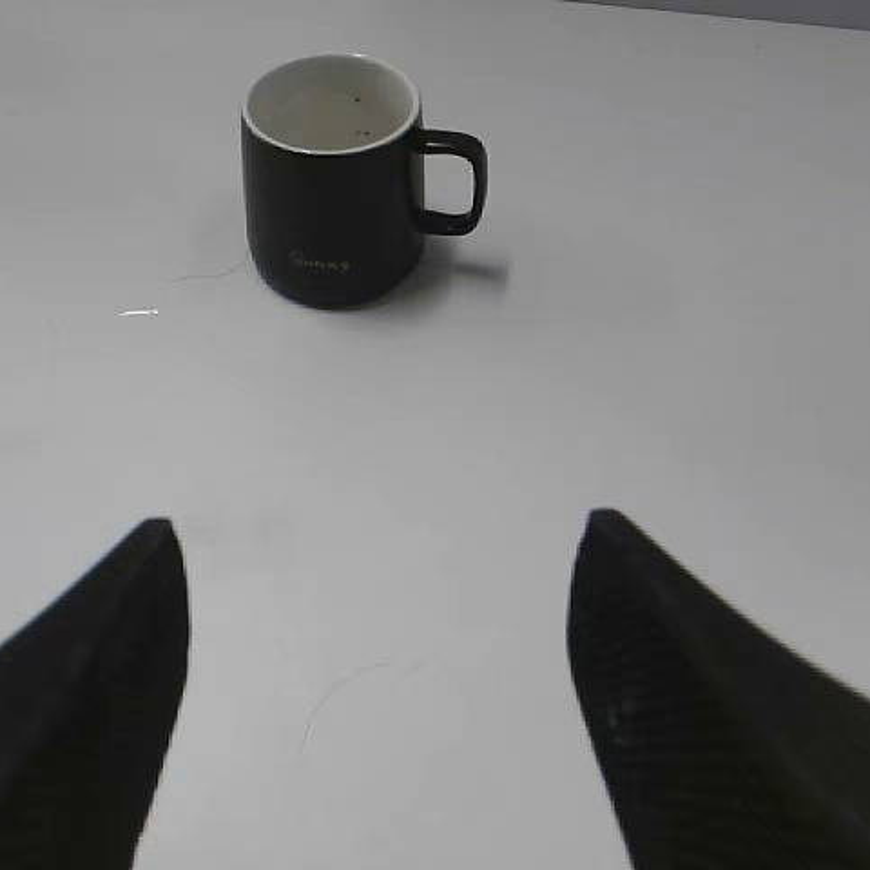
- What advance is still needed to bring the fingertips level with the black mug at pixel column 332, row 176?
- Roughly 27.7 cm ahead of the tips.
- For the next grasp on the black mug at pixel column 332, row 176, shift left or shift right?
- Left!
